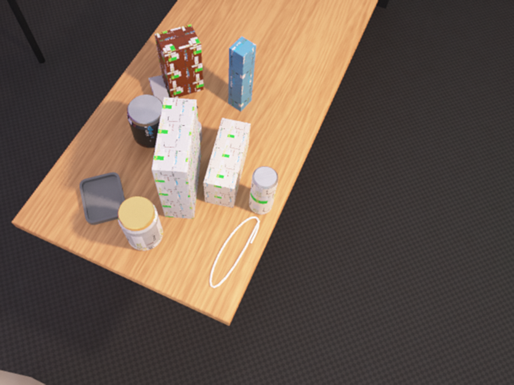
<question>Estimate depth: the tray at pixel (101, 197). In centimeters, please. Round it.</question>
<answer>I'd say 103 centimetres.</answer>
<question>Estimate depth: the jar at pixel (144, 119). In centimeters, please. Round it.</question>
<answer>I'd say 101 centimetres.</answer>
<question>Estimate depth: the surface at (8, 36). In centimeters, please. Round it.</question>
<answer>I'd say 200 centimetres.</answer>
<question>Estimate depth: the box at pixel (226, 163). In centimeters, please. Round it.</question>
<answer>I'd say 98 centimetres.</answer>
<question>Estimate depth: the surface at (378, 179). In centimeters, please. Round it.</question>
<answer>I'd say 180 centimetres.</answer>
